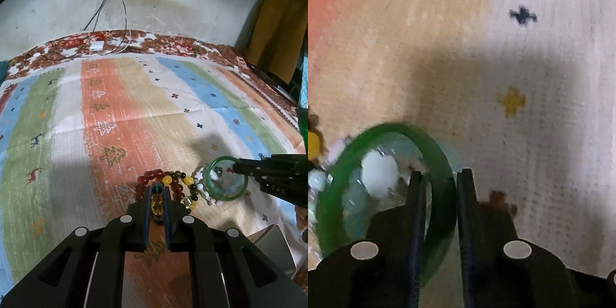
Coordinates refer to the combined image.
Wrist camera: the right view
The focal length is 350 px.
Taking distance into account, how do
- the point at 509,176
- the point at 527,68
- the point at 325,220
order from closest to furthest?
the point at 325,220 → the point at 509,176 → the point at 527,68

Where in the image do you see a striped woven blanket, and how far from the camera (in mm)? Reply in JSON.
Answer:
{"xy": [562, 11], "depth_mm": 198}

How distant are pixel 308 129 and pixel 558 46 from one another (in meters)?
0.14

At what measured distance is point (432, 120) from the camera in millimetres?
178

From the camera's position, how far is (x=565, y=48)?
18.7 cm

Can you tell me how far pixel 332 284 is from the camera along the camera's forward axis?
0.225 feet

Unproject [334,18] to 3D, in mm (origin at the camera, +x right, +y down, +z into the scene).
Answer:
(-84, -88, 208)

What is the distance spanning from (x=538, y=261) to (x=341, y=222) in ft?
0.28

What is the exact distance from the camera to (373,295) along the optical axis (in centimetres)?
7.2

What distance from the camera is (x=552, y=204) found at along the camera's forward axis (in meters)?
0.16

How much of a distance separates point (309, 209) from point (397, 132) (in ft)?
0.20

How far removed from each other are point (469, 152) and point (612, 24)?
4.66 inches

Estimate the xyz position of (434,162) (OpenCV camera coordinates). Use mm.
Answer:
(-9, 3, 123)

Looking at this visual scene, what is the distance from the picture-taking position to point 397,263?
0.08m

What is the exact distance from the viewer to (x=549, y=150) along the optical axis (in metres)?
0.17

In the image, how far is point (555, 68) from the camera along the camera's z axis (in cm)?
18.3

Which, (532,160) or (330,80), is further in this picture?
(330,80)

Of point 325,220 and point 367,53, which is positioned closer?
point 325,220
